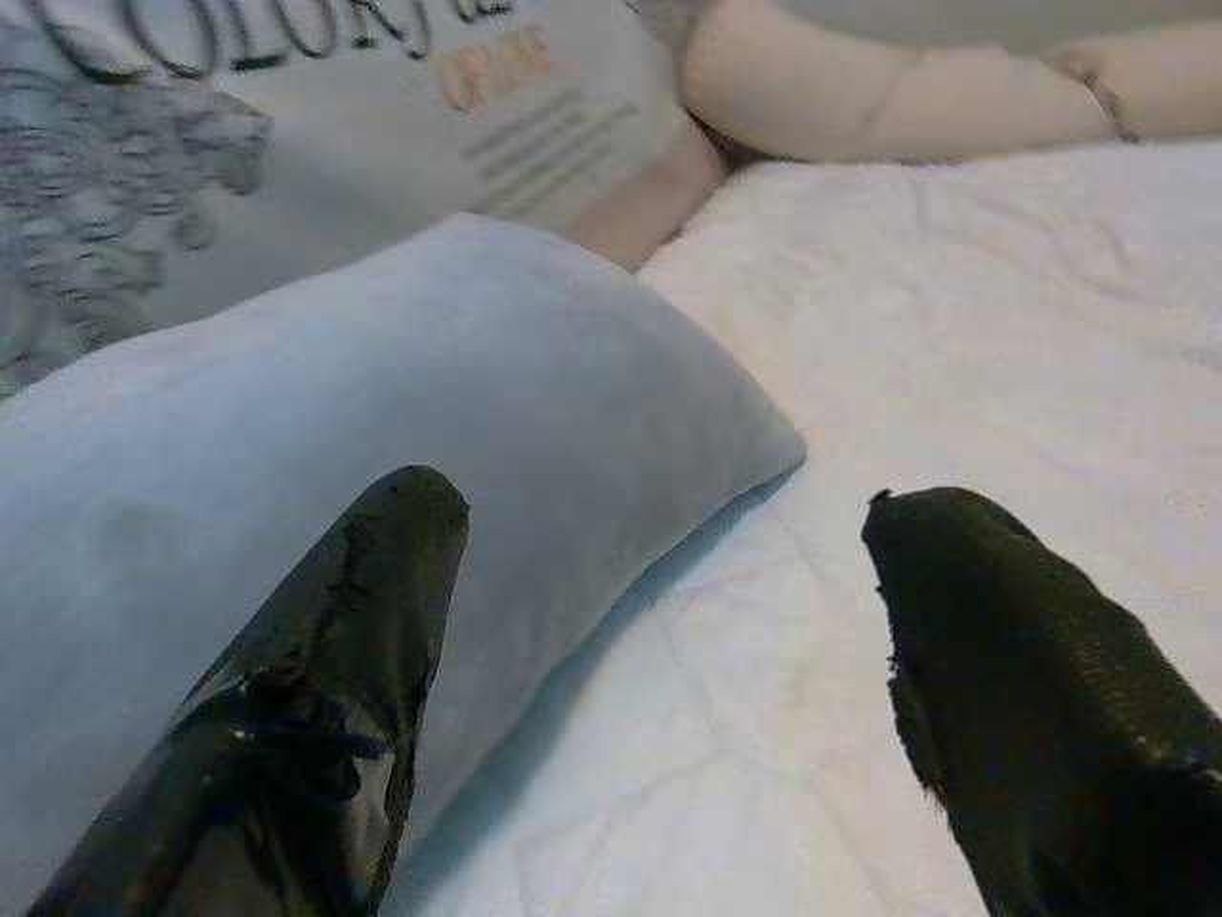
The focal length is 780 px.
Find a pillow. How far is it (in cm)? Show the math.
Position in the image: (799, 90)
Endpoints: (686, 59), (1069, 141)
Size in pixels = √((1069 − 686)² + (141 − 59)²) = 392 px
Actual size ≈ 42.8 cm
Distance from the camera = focal length × actual size / size in pixels = 780 × 42.8 / 392 = 85.2 cm
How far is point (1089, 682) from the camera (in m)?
0.062
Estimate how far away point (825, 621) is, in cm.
32.6
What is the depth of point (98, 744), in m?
0.187
